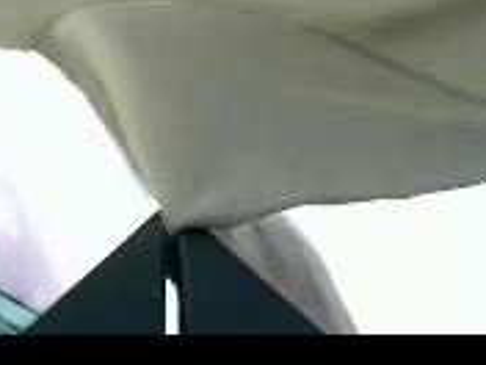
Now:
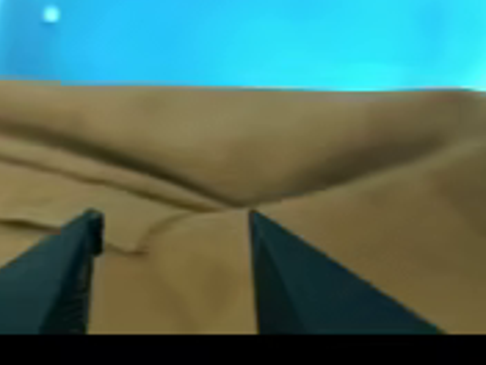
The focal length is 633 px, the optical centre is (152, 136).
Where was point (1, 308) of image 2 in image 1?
on the gripper
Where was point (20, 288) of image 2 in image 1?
on the gripper
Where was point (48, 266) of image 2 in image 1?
on the gripper
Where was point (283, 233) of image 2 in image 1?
on the gripper
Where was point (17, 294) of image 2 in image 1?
on the gripper
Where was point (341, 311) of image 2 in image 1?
on the gripper
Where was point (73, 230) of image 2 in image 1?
on the gripper
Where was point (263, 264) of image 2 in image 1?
on the gripper
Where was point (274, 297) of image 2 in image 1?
on the gripper
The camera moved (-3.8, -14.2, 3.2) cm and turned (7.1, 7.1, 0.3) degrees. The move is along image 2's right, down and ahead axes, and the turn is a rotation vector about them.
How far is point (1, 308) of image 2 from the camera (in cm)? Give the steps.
Match in image 1: it moves with the camera, so can't triangulate
Estimated depth ≈ 11.0 cm
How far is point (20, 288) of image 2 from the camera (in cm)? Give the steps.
Match in image 1: it moves with the camera, so can't triangulate
Estimated depth ≈ 11.8 cm
